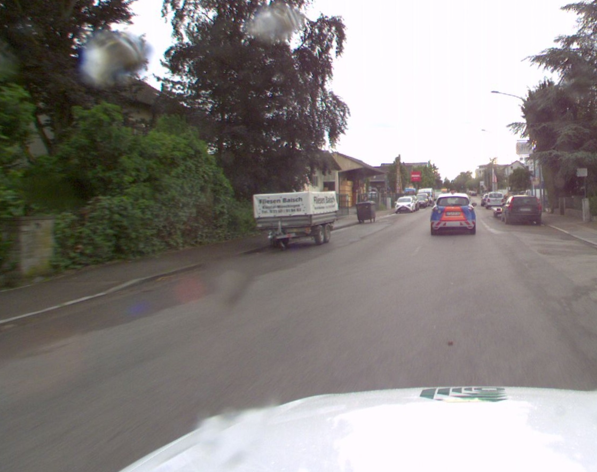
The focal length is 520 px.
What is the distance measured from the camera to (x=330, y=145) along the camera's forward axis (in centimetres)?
2443

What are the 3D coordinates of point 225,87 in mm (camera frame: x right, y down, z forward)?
(-3105, -6890, 25827)

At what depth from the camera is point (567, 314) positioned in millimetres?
5834

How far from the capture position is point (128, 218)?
49.1ft

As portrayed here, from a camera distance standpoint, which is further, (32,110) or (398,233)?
(398,233)

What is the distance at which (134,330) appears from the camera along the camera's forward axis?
7.57m

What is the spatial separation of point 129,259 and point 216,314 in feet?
25.4

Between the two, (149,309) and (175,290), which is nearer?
(149,309)

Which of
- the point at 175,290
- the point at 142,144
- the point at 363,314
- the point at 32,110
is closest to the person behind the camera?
the point at 363,314

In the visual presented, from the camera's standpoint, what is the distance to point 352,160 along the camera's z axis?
230 ft

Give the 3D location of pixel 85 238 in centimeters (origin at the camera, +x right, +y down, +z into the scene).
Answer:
(-451, -3, 1382)

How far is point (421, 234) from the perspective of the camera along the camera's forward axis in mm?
19510

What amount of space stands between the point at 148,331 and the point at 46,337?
1242 millimetres

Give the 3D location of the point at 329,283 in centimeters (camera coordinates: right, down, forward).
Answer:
(62, 83, 959)

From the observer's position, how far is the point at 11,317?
371 inches

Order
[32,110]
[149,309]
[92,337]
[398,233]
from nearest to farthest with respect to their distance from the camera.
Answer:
[92,337] → [149,309] → [32,110] → [398,233]

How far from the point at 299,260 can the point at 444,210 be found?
6.62 metres

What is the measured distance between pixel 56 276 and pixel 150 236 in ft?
10.0

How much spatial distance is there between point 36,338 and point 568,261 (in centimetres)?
937

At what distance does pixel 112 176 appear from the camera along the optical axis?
15268 mm

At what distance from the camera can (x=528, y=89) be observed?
3163 centimetres

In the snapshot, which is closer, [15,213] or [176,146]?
[15,213]

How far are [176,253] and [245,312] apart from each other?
31.3 feet
